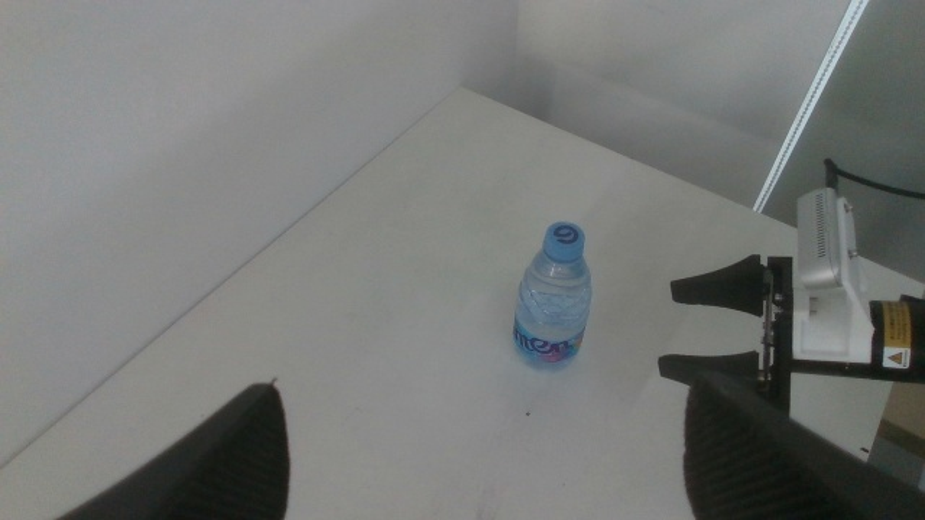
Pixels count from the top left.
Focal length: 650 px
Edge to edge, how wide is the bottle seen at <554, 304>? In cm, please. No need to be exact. 6 cm
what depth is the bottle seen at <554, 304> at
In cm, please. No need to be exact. 54 cm
